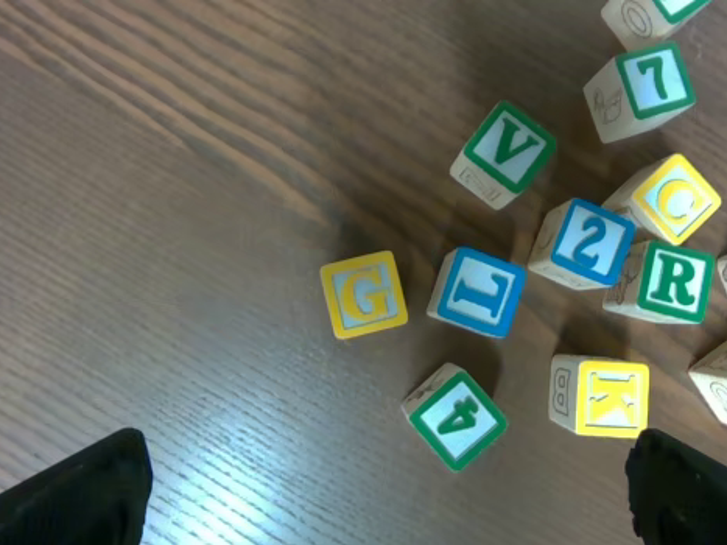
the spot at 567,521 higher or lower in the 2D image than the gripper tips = lower
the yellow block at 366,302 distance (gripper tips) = 10.8cm
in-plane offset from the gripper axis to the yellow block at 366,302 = left by 0.7cm; down by 2.4cm
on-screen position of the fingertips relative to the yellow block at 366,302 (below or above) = below
